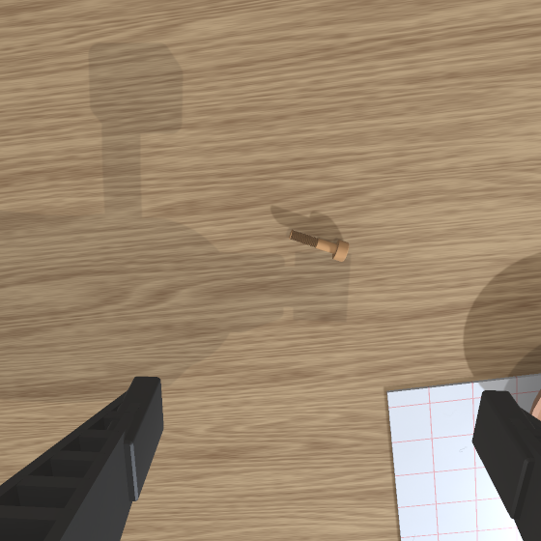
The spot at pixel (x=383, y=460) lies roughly 17.4 cm from the fingertips.
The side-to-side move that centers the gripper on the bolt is 0.8 cm right.
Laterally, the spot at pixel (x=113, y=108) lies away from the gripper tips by 8.6 cm left.
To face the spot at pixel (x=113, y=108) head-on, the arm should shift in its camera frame up.
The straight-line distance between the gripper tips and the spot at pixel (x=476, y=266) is 14.8 cm.
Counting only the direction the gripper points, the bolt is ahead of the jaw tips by 11.6 cm.
